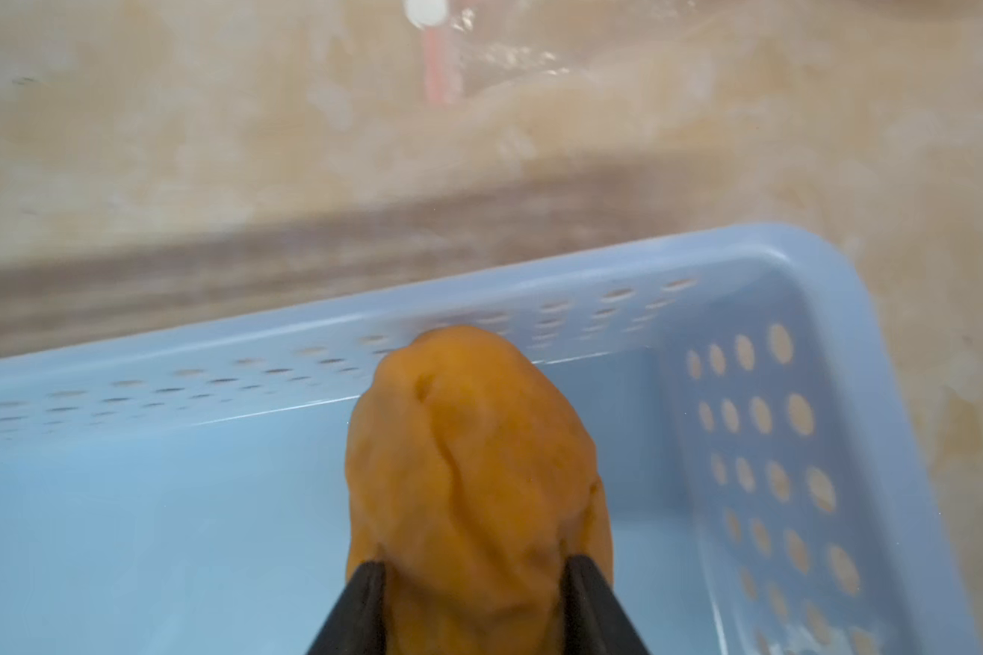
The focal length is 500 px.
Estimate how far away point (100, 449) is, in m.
0.183
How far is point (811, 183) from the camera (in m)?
0.187
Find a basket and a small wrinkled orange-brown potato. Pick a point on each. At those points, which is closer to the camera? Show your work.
Basket: pixel (65, 524), depth ≈ 17.8 cm
Small wrinkled orange-brown potato: pixel (473, 481), depth ≈ 8.3 cm
Compare the depths: 8.3 < 17.8
Closer: small wrinkled orange-brown potato
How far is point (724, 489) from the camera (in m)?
0.144
